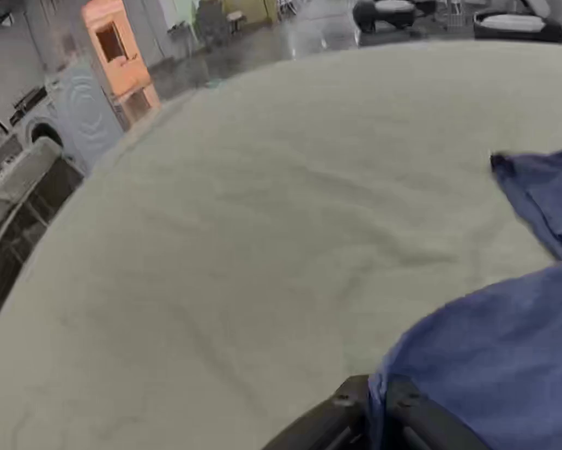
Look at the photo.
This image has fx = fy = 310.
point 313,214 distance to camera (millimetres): 317
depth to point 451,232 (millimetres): 238
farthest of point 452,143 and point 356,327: point 452,143
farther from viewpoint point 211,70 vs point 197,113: point 211,70
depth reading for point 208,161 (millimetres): 502
